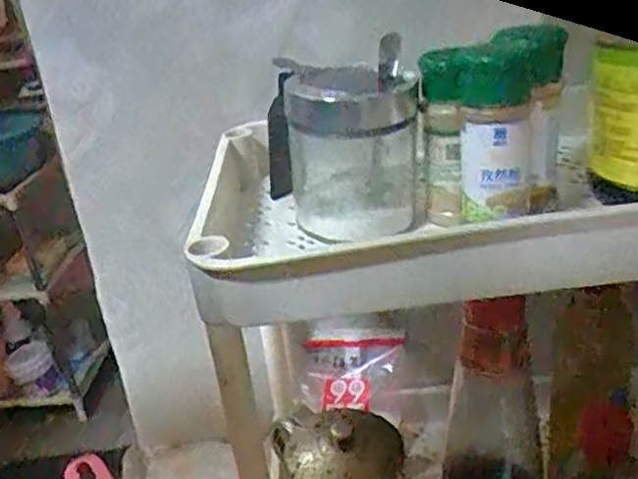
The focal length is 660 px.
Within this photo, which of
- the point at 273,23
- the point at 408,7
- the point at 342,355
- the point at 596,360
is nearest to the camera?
the point at 596,360

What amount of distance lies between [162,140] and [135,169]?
1.24 inches

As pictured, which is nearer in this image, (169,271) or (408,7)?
(408,7)

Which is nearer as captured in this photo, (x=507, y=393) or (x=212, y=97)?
(x=507, y=393)

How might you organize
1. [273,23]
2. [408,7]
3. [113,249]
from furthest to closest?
[113,249] → [273,23] → [408,7]

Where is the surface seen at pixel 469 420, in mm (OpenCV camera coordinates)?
(104, 125, 457)

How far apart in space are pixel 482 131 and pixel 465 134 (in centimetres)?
2.1

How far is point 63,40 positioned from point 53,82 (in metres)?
0.032

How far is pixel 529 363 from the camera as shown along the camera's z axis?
388mm

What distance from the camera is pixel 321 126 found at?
37.1 cm

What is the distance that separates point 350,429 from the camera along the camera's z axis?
465 millimetres

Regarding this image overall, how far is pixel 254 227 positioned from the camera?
0.443 m

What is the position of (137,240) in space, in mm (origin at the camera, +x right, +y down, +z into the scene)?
(-146, 1, 536)

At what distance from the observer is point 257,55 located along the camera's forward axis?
467 mm

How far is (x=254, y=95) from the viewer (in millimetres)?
480

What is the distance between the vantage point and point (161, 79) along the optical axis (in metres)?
0.485

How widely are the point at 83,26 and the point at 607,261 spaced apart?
0.378 metres

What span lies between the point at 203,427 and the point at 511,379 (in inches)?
13.02

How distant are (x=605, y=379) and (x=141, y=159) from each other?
357 millimetres

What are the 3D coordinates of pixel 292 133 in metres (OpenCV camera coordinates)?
(-0.015, -0.063, 0.395)

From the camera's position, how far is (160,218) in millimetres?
539

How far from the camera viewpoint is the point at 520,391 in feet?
1.348

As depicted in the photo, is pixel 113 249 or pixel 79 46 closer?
pixel 79 46
